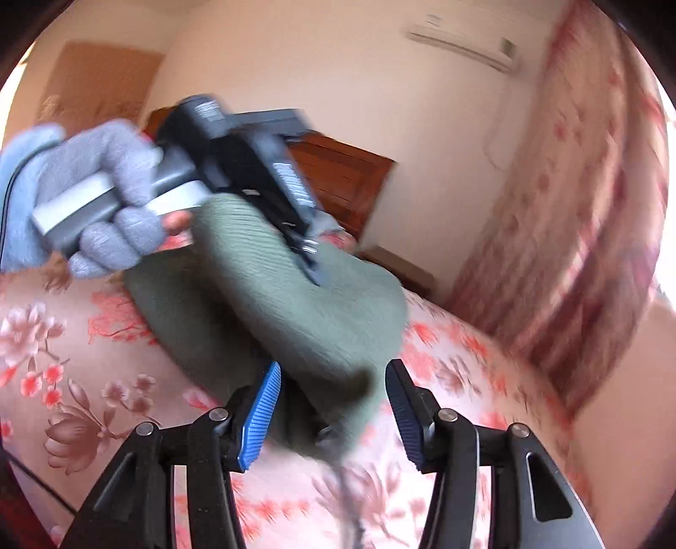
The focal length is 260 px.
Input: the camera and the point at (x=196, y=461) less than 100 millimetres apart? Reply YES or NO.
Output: YES
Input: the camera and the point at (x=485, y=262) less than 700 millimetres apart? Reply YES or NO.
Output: NO
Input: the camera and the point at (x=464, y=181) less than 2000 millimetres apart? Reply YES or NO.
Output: YES
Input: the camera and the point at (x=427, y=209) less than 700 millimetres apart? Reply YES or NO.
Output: NO
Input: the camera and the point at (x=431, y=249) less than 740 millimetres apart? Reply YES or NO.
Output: NO
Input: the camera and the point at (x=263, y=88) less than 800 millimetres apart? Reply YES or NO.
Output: NO
